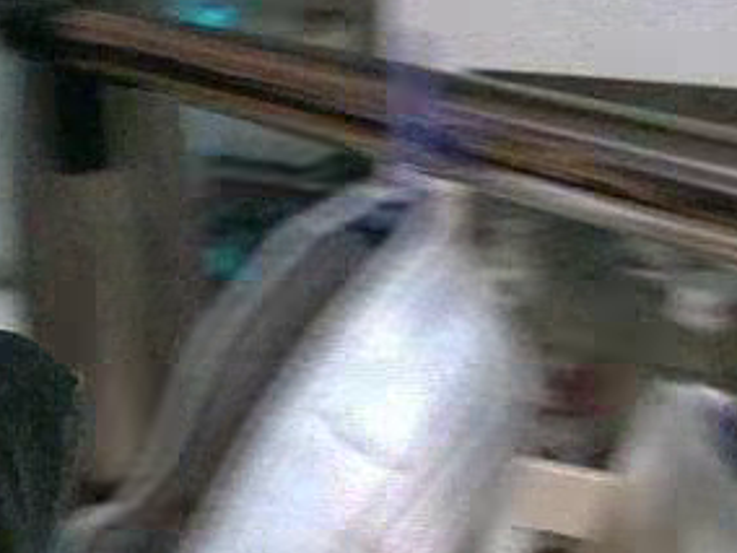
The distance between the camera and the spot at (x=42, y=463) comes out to 8.9 cm.
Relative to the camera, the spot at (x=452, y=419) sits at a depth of 21.8 cm.
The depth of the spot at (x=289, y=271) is 25.4 cm.
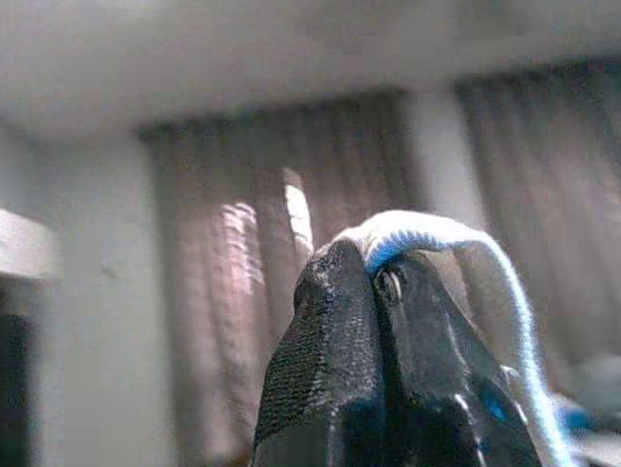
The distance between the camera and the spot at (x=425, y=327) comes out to 6.7 cm.
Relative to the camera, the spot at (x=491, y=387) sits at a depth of 6.0 cm.
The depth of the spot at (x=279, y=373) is 6.4 cm.
